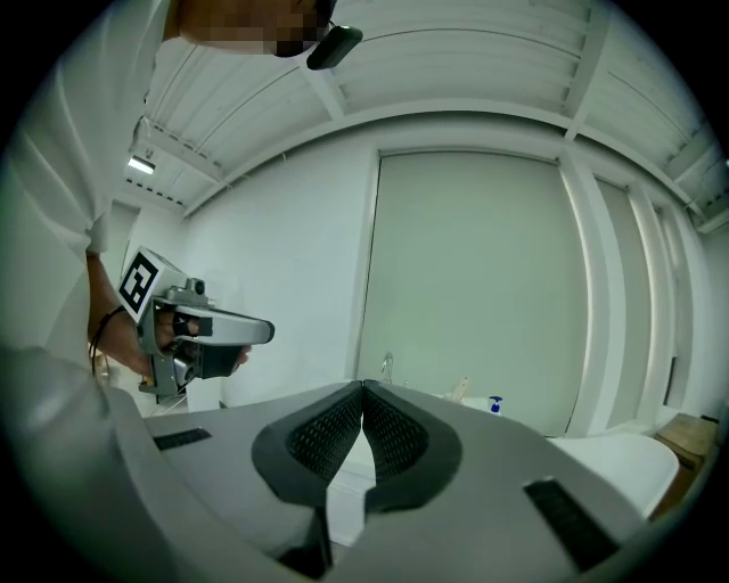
Of point (428, 142) and the soap bottle @ (493, 404), the one nearer the lens is the soap bottle @ (493, 404).
From the viewpoint of this photo, point (444, 314) is 94.5 centimetres away.
Along the camera's viewing axis, point (354, 159) is 116.5 centimetres out.
The range offset of point (319, 140) beyond point (295, 388) is 38.3 centimetres.
Point (507, 317) is at a depth of 83.3 centimetres.
The distance of the soap bottle @ (493, 404) from point (354, 159) is about 172.7 centimetres.
